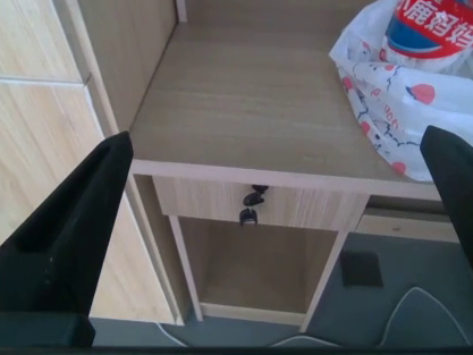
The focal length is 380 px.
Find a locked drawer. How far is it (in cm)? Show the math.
Position in the image: (207, 200)
Opposite edges: (157, 196), (362, 212)
Span in the image = √((362 - 157)² + (212 - 196)²) = 206 px
Real span ≈ 28.2 cm
Distance = focal length · real span / span in the image = 380 · 28.2 / 206 = 52.0 cm
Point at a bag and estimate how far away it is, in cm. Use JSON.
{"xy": [405, 109], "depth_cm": 40.2}
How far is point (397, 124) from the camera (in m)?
0.415
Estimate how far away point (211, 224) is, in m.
1.011
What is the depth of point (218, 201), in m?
0.516
